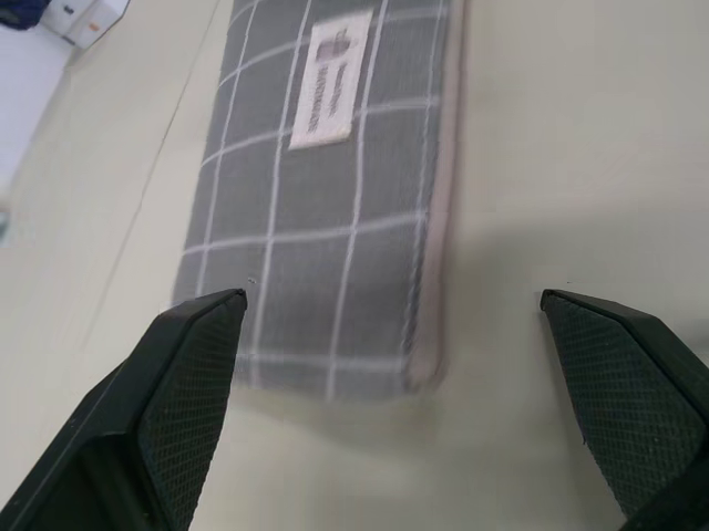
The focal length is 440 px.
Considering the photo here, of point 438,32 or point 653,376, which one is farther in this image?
point 438,32

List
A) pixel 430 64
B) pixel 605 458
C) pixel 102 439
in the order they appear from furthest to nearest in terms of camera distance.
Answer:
pixel 430 64 > pixel 605 458 > pixel 102 439

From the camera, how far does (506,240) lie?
4.47 inches

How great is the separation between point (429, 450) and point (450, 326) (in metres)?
0.03

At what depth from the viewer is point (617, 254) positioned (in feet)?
0.33

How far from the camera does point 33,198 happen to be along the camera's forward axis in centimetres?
43.4

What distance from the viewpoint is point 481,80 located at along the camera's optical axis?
13.6cm

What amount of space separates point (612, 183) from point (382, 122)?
6.4 cm

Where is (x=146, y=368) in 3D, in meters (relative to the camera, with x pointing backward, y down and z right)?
(-0.063, 0.015, -0.030)

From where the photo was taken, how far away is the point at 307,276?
129 millimetres

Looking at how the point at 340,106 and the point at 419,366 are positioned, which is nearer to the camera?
the point at 419,366

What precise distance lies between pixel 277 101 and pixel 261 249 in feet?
0.19

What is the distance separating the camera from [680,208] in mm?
95

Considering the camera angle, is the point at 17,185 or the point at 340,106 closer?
the point at 340,106

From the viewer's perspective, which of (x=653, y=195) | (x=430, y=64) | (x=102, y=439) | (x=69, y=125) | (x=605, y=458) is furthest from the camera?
(x=69, y=125)

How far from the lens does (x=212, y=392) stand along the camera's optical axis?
8.1 centimetres

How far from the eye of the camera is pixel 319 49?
0.500ft

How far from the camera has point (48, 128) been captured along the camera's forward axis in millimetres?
503

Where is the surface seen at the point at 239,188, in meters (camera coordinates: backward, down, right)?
(-0.159, -0.029, -0.041)

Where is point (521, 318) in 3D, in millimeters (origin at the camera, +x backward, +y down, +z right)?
(-106, 12, 41)

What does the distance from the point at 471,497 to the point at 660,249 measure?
0.228ft

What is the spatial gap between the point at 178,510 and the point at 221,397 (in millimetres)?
23

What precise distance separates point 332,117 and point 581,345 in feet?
0.32
